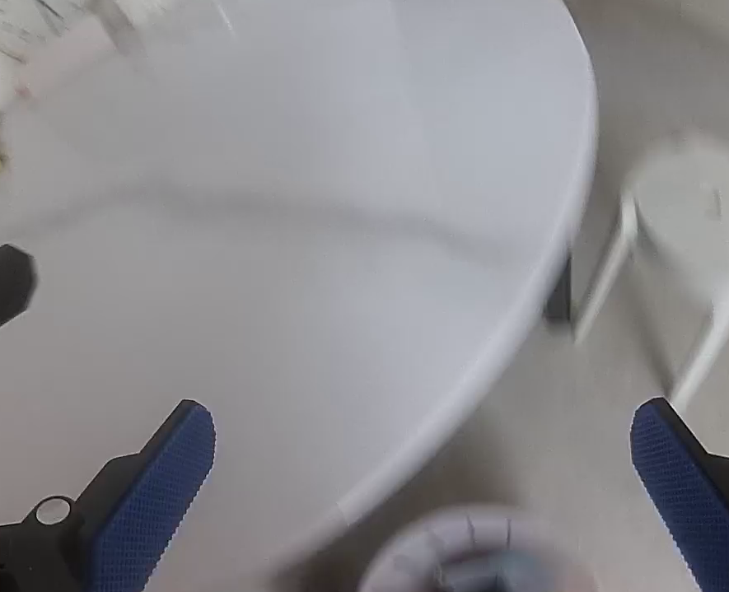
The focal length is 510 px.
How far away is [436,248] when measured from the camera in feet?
1.214

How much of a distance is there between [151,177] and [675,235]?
709 millimetres

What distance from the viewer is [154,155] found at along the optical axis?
536 mm

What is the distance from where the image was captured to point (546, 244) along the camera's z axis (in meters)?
0.346

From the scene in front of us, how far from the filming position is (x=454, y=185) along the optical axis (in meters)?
0.395

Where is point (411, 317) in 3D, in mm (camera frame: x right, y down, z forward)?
(32, 15, 348)

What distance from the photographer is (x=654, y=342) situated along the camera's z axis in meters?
0.992

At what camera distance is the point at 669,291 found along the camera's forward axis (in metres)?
1.037

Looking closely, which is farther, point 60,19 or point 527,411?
point 527,411

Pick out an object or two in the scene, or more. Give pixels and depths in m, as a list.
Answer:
- white stool [703,230]: 0.639 m

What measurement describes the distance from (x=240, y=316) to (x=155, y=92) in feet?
1.387

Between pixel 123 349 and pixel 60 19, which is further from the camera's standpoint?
pixel 60 19

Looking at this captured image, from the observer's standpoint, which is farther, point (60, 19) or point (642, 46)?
point (642, 46)

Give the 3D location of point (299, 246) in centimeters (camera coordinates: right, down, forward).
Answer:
(-5.3, -3.9, 40.6)

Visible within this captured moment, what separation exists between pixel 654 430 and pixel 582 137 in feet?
1.166

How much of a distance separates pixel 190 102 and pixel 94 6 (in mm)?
486

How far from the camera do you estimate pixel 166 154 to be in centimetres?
52.9

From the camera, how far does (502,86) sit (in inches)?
17.39
